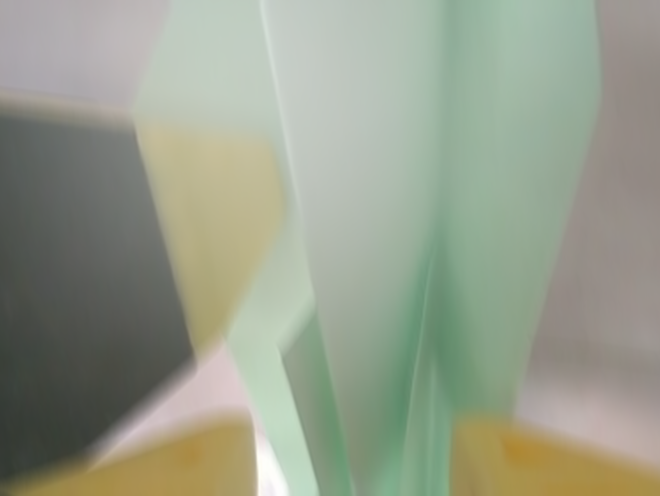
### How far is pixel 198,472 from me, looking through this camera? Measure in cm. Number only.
7.6

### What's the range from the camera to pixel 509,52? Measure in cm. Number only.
11.3

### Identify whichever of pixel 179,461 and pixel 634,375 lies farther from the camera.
pixel 634,375

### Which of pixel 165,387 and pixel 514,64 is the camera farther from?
pixel 514,64

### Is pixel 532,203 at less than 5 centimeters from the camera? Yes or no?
no

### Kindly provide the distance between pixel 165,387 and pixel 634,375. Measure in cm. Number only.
7.6

